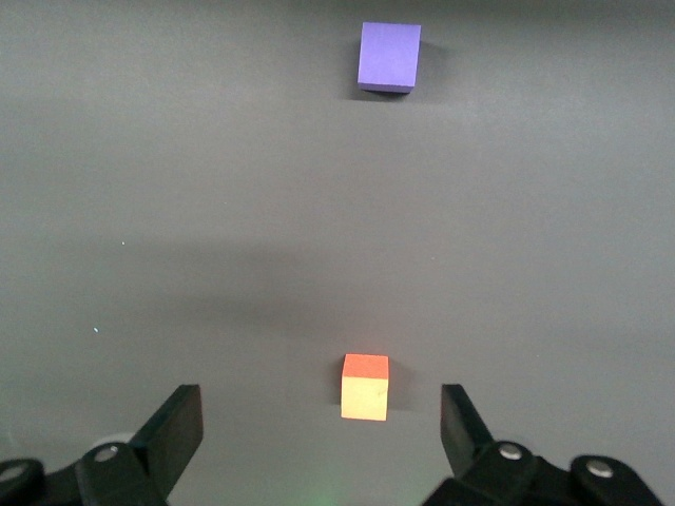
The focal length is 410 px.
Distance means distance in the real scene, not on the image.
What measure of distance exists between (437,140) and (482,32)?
0.13 m

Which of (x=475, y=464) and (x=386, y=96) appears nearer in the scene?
(x=475, y=464)

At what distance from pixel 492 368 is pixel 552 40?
0.42 m

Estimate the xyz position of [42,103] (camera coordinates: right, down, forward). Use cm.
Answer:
(-39.3, -19.9, 53.4)

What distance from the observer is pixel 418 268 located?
541 millimetres

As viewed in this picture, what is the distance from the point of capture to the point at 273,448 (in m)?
0.64

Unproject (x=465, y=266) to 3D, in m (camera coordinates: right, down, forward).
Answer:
(0.164, 0.015, 0.534)

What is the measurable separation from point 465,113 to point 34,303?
67.3 cm

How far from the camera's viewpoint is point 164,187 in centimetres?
54.7

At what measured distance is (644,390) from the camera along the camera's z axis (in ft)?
1.81

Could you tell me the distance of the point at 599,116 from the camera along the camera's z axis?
47.4 cm

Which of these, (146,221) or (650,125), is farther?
(146,221)

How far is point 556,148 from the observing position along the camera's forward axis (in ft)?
1.60

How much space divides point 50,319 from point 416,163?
58.9 cm

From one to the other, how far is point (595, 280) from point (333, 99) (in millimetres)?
405

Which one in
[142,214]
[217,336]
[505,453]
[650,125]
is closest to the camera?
[505,453]

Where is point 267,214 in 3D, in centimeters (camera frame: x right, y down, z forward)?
(-9.7, -5.3, 54.2)

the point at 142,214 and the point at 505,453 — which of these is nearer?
the point at 505,453

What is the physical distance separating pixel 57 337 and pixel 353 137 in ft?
1.78

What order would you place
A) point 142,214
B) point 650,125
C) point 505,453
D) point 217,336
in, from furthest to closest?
1. point 217,336
2. point 142,214
3. point 650,125
4. point 505,453

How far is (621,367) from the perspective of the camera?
21.57 inches

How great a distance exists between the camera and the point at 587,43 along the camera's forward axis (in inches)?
17.98

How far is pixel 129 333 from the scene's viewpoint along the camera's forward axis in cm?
61.0
